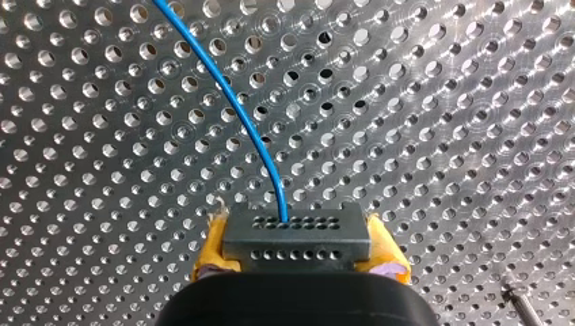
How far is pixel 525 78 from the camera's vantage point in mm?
233

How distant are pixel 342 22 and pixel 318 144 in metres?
0.07

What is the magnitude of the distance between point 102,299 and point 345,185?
21.8 cm

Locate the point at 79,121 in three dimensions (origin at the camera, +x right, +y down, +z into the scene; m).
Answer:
(-0.130, -0.033, 0.255)

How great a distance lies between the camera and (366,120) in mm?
248

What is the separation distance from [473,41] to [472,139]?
0.194 feet

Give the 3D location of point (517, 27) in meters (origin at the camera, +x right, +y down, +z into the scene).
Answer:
(0.122, -0.079, 0.220)

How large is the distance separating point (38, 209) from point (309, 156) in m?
0.20

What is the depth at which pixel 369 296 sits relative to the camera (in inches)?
3.05

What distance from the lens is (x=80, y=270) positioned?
31.7cm

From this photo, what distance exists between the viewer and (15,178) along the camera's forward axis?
0.28 meters

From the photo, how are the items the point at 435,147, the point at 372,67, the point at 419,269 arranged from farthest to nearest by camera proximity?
the point at 419,269
the point at 435,147
the point at 372,67

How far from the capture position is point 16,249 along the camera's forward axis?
308 millimetres

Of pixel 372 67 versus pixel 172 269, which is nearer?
pixel 372 67

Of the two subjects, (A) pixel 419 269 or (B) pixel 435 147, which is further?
(A) pixel 419 269

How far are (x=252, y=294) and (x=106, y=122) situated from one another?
8.52 inches

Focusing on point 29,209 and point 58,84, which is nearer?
point 58,84

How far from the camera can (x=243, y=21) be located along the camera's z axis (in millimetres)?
223

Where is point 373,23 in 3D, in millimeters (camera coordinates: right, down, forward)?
(46, -81, 221)

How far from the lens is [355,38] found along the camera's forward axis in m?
0.23

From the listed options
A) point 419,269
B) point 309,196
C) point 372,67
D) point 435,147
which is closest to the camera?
point 372,67

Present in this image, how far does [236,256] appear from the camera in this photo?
11.6 cm

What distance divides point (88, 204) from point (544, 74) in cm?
29.9
